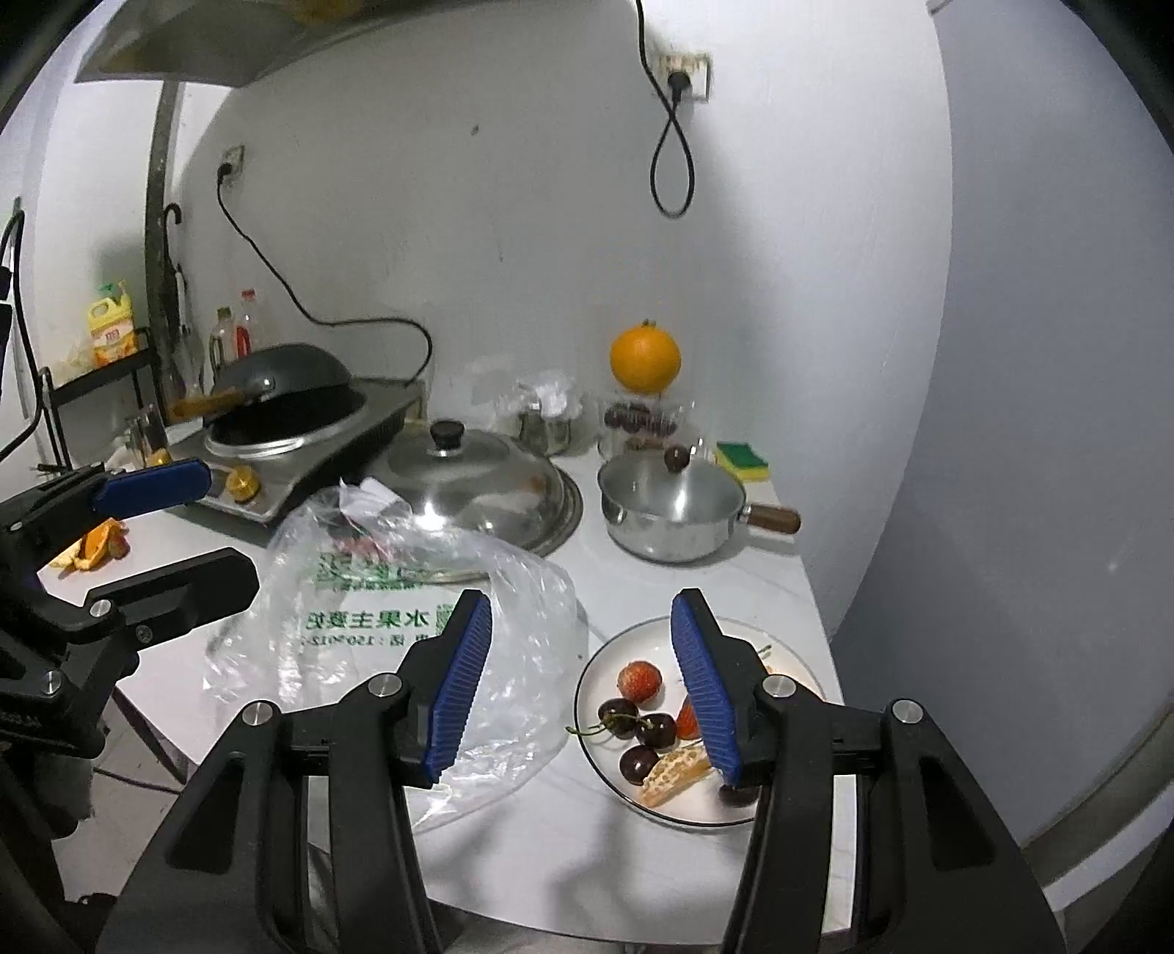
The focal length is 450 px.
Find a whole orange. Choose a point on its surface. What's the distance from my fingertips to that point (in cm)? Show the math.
Where the fingertips would meet: at (585, 605), depth ≈ 12.9 cm
Whole orange: at (646, 358), depth ≈ 55.2 cm
Forward = object depth - fingertip depth = 55.2 - 12.9 = 42.3 cm
Right of the fingertips ≈ 8.0 cm
Down from the fingertips ≈ -19.0 cm
Straight-line distance = √(forward² + right² + down²) = √(42.3² + 8.0² + (-19.0)²) = 47.1 cm
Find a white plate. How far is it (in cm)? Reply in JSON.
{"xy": [595, 683], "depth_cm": 30.6}
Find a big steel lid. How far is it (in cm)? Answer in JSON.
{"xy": [469, 484], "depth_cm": 48.8}
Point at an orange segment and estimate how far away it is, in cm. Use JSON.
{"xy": [675, 770], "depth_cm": 22.4}
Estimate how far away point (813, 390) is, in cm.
67.0
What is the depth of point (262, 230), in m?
0.701
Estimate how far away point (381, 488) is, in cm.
43.0
